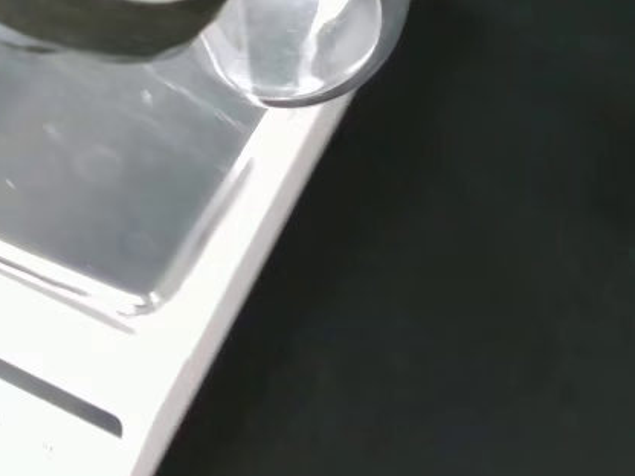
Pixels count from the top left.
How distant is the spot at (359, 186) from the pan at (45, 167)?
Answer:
The segment joining the pan at (45, 167) and the spot at (359, 186) has a length of 12.9 centimeters.
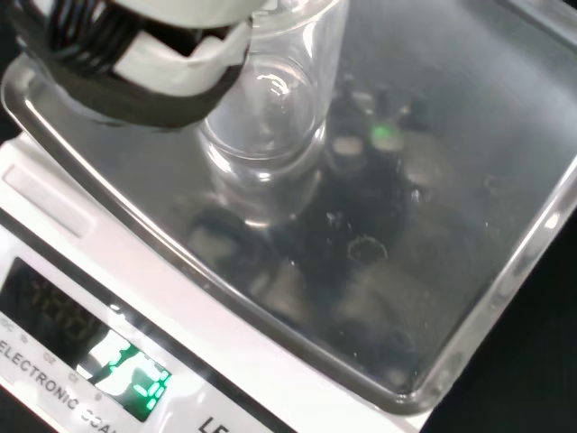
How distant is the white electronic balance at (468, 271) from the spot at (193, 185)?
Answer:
The segment joining the spot at (193, 185) and the white electronic balance at (468, 271) has a length of 9.9 centimeters.
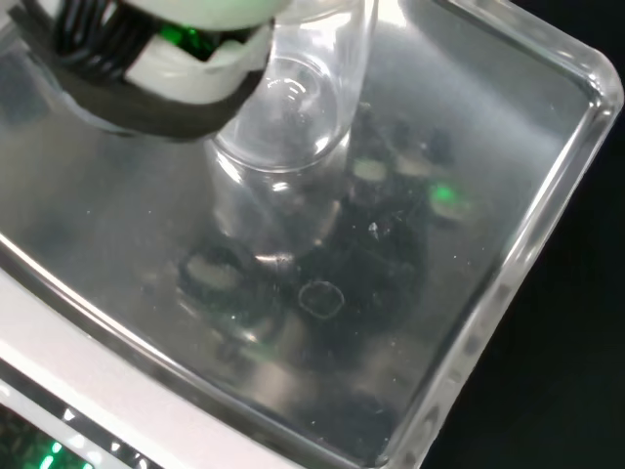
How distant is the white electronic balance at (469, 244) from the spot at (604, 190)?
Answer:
The segment joining the spot at (604, 190) and the white electronic balance at (469, 244) has a length of 11.1 centimeters.
